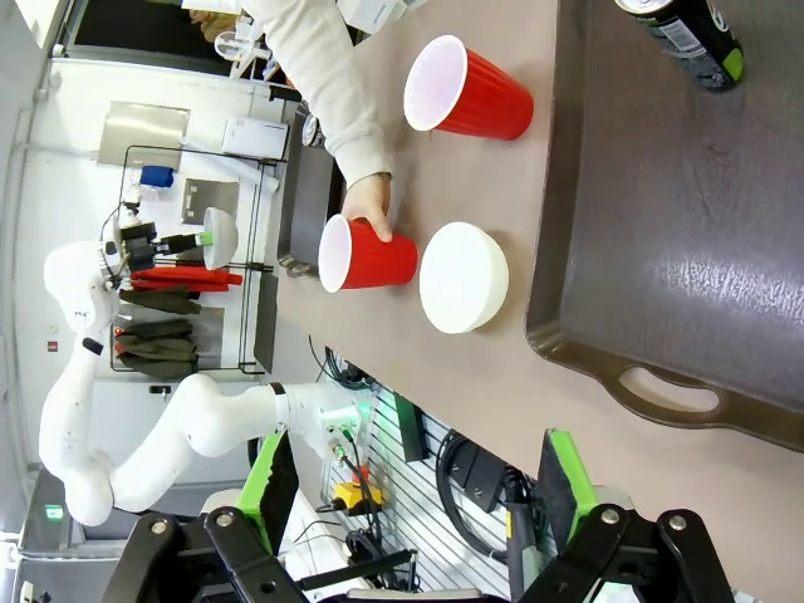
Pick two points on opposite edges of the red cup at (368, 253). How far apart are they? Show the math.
True size ~ 7.8 cm
Opposite edges: (368, 224), (368, 287)
Size in the image = 287 - 224 = 63 px
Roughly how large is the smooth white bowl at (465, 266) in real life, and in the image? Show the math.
True size ~ 10.6 cm
Opposite edges: (464, 222), (464, 332)
Size in the image = 332 - 222 = 110 px
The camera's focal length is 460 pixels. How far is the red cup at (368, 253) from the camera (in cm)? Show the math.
Depth = focal length * true size / size in the image = 460 * 7.8 / 63 = 57.0 cm
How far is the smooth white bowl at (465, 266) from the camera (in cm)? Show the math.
Depth = focal length * true size / size in the image = 460 * 10.6 / 110 = 44.3 cm
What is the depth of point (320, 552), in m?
1.02
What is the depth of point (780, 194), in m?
0.22
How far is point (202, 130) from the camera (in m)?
4.39
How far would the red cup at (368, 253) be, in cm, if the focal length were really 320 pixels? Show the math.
Depth = focal length * true size / size in the image = 320 * 7.8 / 63 = 39.6 cm
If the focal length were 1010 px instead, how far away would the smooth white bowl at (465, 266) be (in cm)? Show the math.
Depth = focal length * true size / size in the image = 1010 * 10.6 / 110 = 97.3 cm
